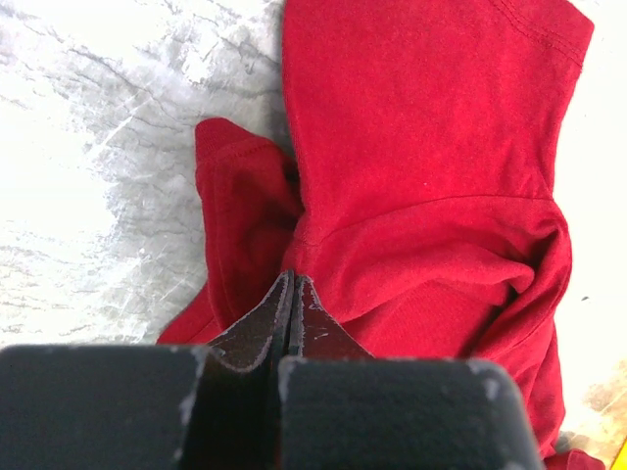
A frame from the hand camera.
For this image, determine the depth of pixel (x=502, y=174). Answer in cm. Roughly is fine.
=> Around 25 cm.
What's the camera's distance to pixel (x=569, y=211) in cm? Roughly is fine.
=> Around 30 cm.
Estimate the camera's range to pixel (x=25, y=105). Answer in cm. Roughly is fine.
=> About 15 cm.
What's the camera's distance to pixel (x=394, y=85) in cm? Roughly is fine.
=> 21 cm from the camera.
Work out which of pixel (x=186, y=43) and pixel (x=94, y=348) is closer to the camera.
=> It looks like pixel (x=94, y=348) is nearer.
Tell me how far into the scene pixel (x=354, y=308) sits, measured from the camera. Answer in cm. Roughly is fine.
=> Roughly 22 cm from the viewpoint.
